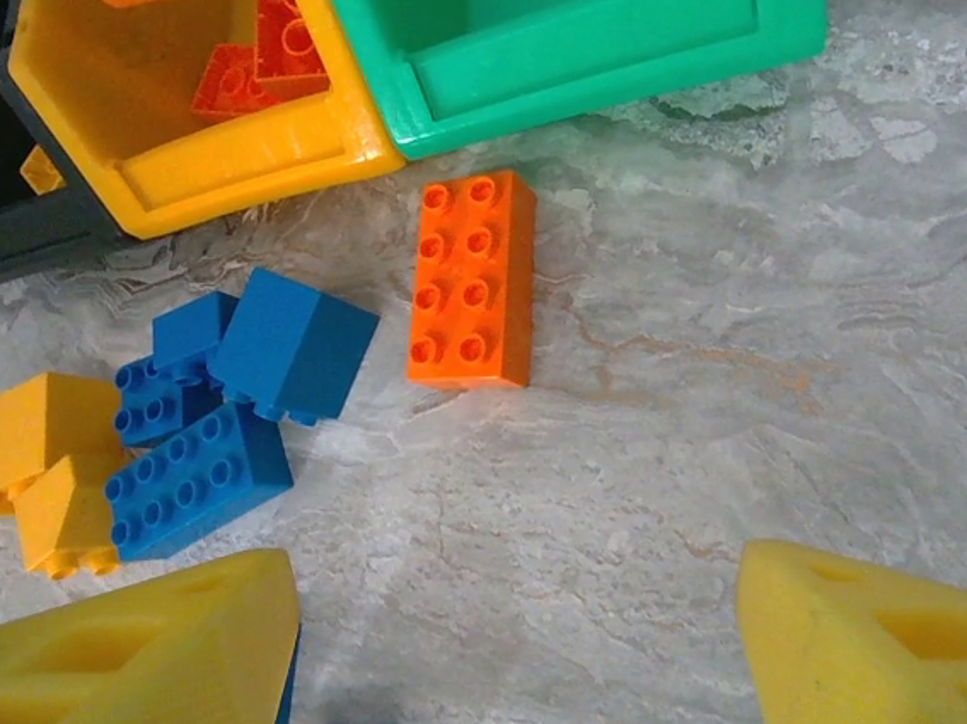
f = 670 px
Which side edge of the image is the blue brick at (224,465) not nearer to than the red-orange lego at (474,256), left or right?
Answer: right
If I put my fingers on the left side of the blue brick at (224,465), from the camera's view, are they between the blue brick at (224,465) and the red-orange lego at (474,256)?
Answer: no
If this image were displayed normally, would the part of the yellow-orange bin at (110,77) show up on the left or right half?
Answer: left
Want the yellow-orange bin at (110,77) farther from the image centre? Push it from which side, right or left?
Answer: right
